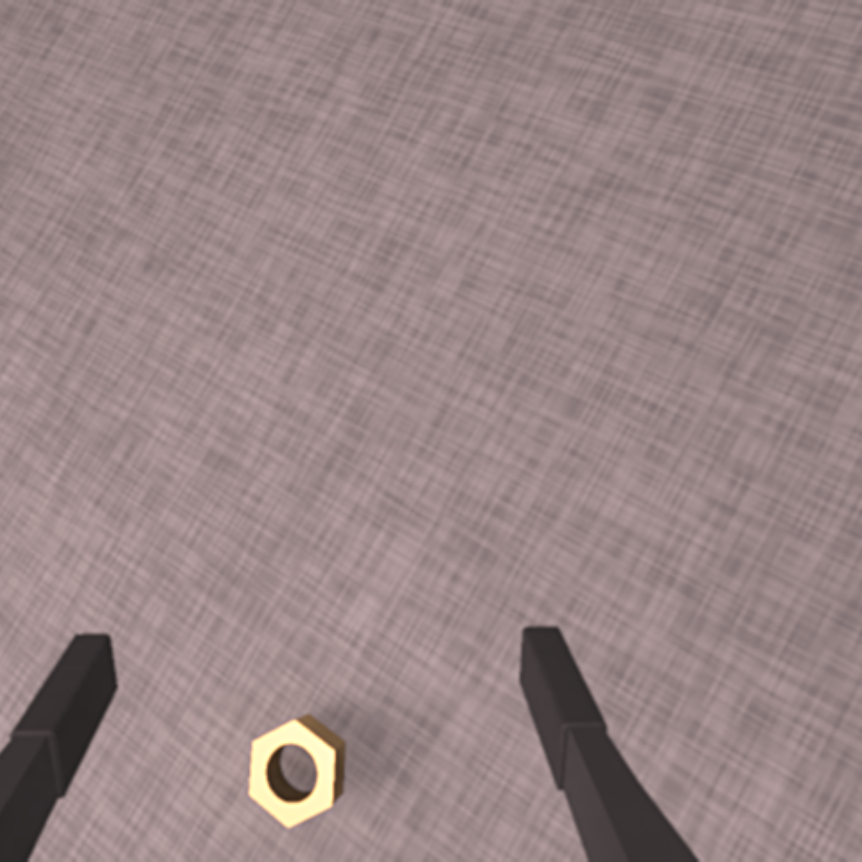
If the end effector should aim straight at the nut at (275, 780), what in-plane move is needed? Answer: left: 1.6 cm, then down: 7.0 cm
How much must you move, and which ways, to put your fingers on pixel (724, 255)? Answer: right: 12.5 cm, then up: 8.3 cm, then forward: 9.1 cm
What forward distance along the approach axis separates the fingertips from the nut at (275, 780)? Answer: around 3.7 cm
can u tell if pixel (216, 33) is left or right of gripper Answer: left
